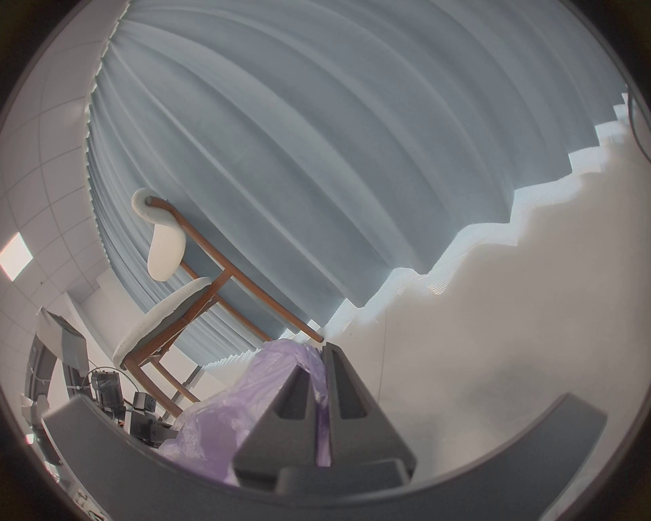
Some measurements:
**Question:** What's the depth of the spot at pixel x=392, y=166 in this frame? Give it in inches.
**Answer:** 13.1 inches.

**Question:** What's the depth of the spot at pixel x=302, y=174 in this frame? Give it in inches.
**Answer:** 16.7 inches.

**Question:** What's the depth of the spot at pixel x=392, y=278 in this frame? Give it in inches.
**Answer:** 19.5 inches.

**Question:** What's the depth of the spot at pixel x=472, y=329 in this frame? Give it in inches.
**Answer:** 9.0 inches.

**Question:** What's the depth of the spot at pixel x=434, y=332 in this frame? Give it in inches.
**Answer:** 11.2 inches.

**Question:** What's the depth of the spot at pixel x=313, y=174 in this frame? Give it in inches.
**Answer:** 16.4 inches.

